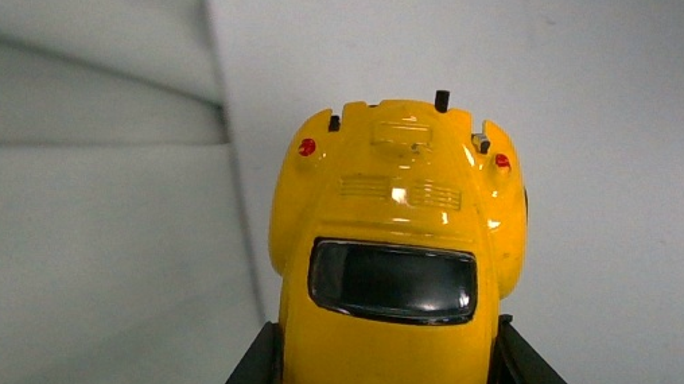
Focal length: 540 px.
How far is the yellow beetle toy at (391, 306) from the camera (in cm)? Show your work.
True span ≈ 3.5 cm
Edges: (282, 306), (498, 306)
Span in the image = 498 − 282 = 216 px
Depth = focal length × true span / span in the image = 540 × 3.5 / 216 = 8.8 cm
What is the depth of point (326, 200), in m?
0.088
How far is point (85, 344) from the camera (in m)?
0.193
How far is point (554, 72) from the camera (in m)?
0.236
